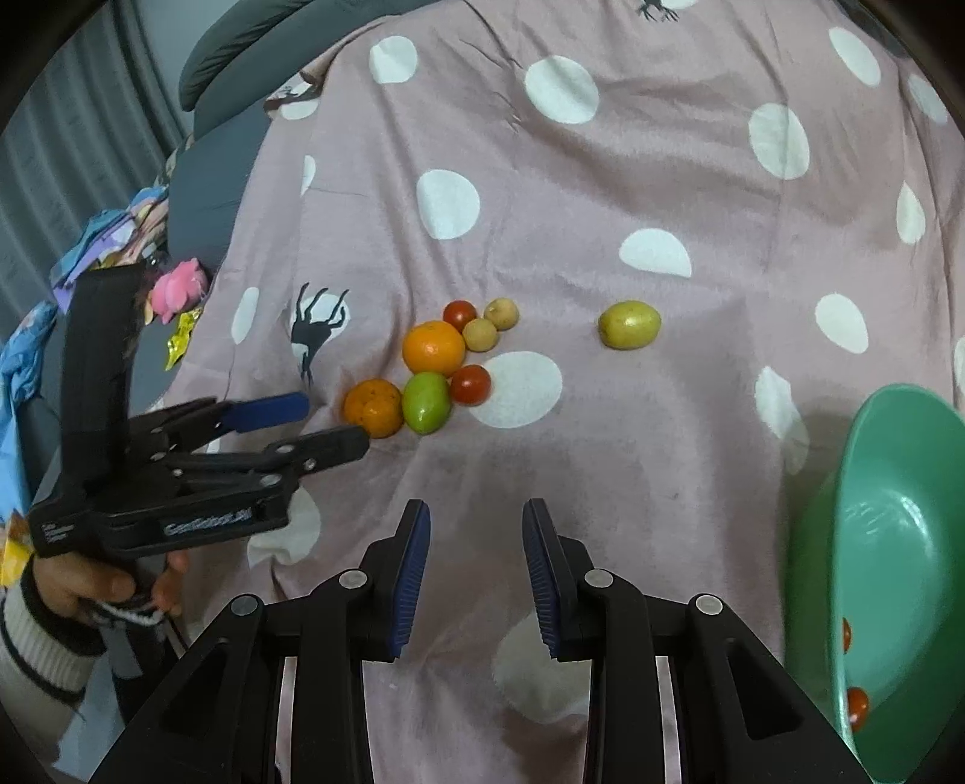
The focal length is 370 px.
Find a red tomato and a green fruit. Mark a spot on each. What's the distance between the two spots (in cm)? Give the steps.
Red tomato: pixel (470, 385), depth ≈ 24.2 cm
Green fruit: pixel (427, 406), depth ≈ 23.3 cm
Gap across the image ≈ 3.1 cm
Depth gap = 24.2 − 23.3 = 0.9 cm
Total distance = √(gap across the image² + depth gap²) = √(3.1² + 0.9²) = 3.2 cm
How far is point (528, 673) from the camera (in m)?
0.121
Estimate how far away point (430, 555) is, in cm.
19.0
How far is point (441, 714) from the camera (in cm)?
11.7
